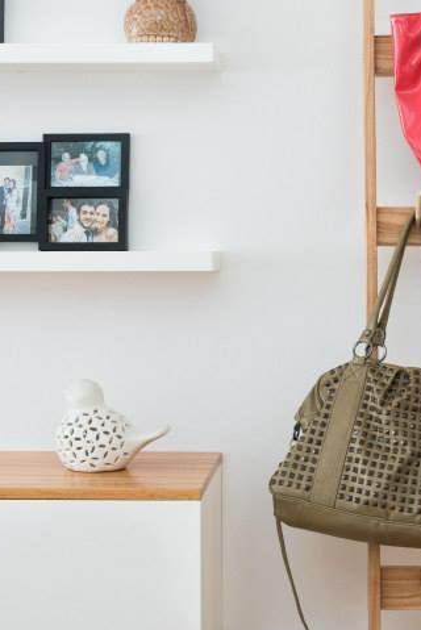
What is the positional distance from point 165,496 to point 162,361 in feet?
1.28

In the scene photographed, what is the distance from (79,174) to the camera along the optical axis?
2.33m

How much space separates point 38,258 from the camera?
224 centimetres

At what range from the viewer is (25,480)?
2.13 m

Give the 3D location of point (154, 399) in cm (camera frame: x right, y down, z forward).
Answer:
(-11, 17, 237)

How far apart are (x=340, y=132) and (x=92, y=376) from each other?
0.70 metres

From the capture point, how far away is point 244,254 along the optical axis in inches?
92.0

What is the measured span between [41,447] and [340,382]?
666 mm

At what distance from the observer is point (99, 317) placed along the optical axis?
7.79 ft

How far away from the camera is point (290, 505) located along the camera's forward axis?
2.06 m

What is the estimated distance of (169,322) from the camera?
7.74 ft

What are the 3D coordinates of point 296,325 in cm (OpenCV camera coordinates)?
(17, 2, 234)

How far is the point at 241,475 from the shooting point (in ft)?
7.77

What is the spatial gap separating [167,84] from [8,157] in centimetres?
35

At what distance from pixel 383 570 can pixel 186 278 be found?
26.9 inches

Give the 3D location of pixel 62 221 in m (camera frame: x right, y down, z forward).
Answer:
(-0.29, -0.19, 2.32)

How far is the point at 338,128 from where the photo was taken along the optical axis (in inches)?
90.5

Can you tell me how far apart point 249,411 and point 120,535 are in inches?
16.5
